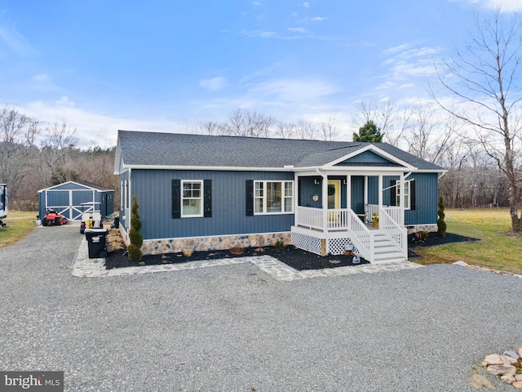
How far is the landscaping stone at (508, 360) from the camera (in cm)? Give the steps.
Edge pixels: (500, 359), (517, 359)
Real span: about 21.5 cm
Span in the image = 517 - 500 = 17 px
Focal length: about 320 px
Depth = focal length * real span / span in the image = 320 * 21.5 / 17 = 404.7 cm
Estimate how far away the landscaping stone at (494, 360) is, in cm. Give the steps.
Edge pixels: (483, 362), (503, 361)
Real span: about 27.0 cm
Span in the image = sqrt((503 - 483)^2 + (362 - 361)^2) = 20 px
Depth = focal length * real span / span in the image = 320 * 27.0 / 20 = 432.0 cm
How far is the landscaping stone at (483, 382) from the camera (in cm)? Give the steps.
Edge pixels: (469, 377), (495, 388)
Real span: about 32.8 cm
Span in the image = sqrt((495 - 469)^2 + (388 - 377)^2) = 28 px
Depth = focal length * real span / span in the image = 320 * 32.8 / 28 = 374.9 cm
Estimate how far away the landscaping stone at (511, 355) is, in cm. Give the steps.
Edge pixels: (503, 352), (520, 357)
Real span: about 24.4 cm
Span in the image = sqrt((520 - 503)^2 + (357 - 352)^2) = 18 px
Depth = focal length * real span / span in the image = 320 * 24.4 / 18 = 433.8 cm
